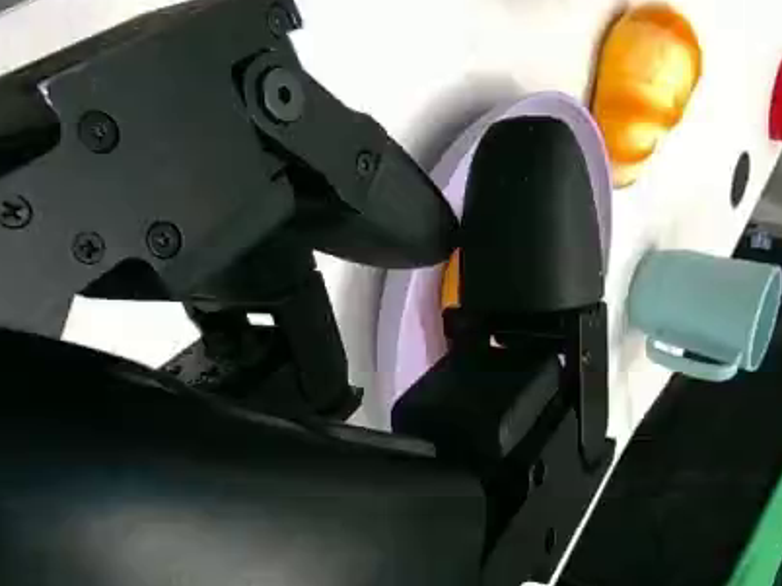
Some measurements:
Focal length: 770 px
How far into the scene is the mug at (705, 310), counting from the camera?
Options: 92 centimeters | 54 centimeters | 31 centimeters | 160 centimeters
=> 54 centimeters
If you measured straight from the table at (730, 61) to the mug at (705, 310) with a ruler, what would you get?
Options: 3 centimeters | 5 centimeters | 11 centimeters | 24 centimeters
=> 24 centimeters
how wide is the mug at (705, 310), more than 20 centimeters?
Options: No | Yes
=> No
